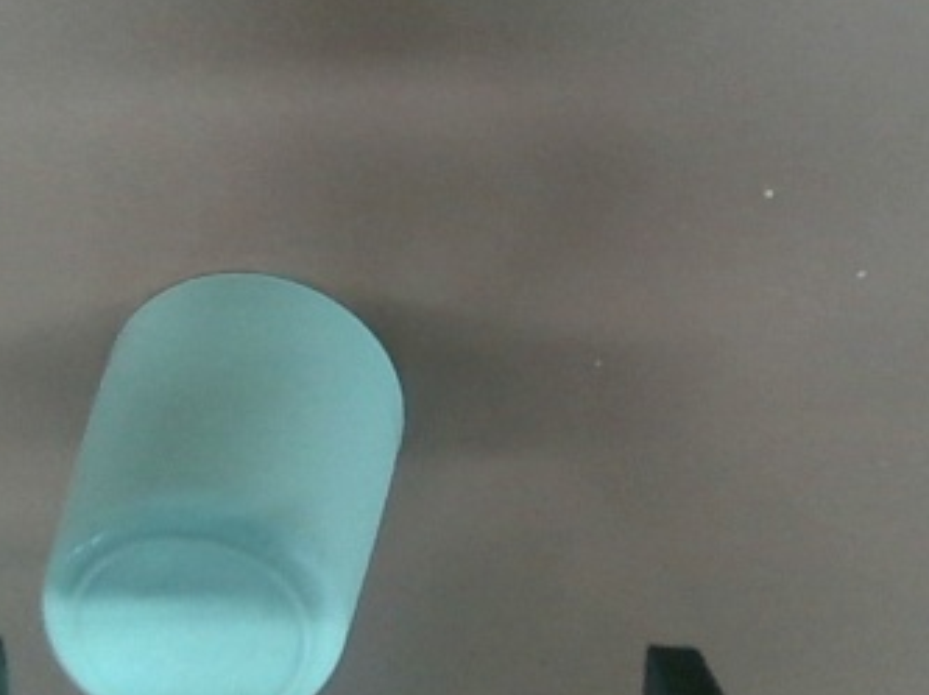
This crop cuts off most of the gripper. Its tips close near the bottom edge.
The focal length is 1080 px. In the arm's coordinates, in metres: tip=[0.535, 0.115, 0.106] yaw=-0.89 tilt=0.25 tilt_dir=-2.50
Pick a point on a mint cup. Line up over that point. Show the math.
Mint cup: at (227, 487)
Where the gripper would land: (355, 468)
Offset right in the image ≈ -0.022 m
Offset up in the image ≈ 0.010 m
Image right, in the arm's axes = (cos(yaw), sin(yaw)) = (cos(-0.89), sin(-0.89)) = (0.629, -0.777)
Image up, in the arm's axes = (-sin(yaw), cos(yaw)) = (0.777, 0.629)
Move = offset right * image right + offset up * image up = -0.022 * (0.629, -0.777) + 0.010 * (0.777, 0.629) = (-0.006, 0.023) m
Goal = tip + move = (0.535, 0.115) + (-0.006, 0.023) = (0.529, 0.138) m
Distance to move = sqrt((-0.006)^2 + 0.023^2) = 0.024 m
Already lined up (within 0.02 m)? 0.024 >= 0.02, so no
